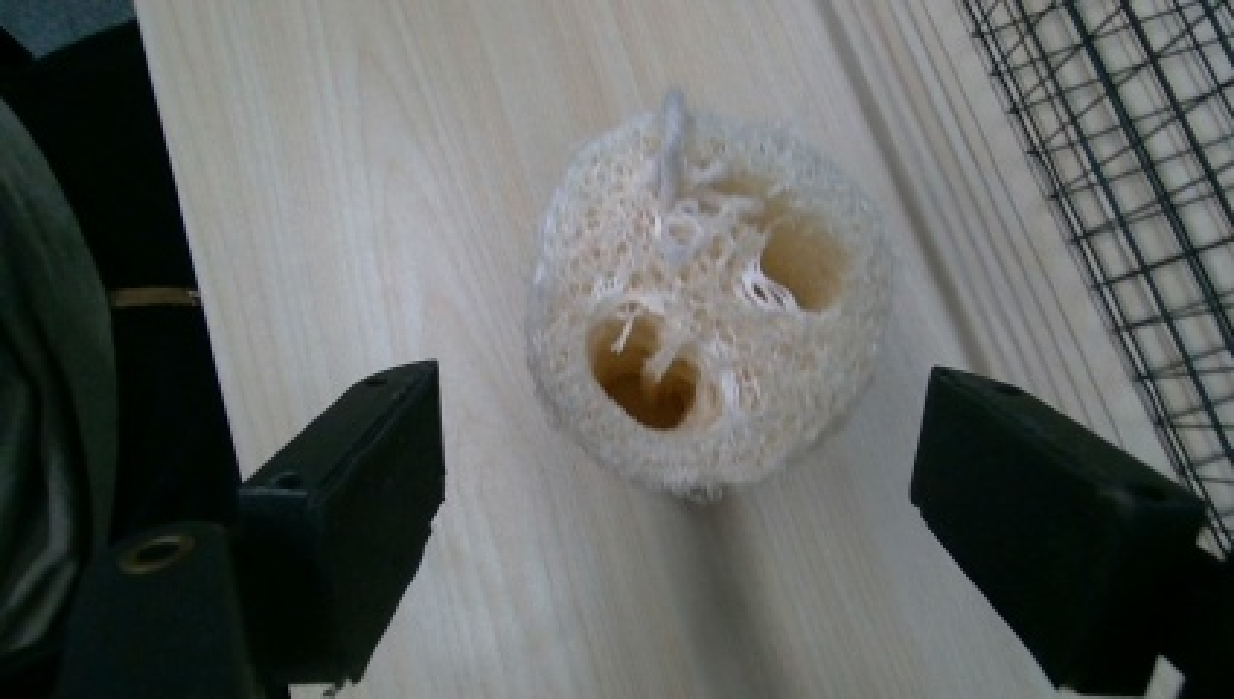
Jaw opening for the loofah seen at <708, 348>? 5.7 cm
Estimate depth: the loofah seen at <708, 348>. 10.4 cm
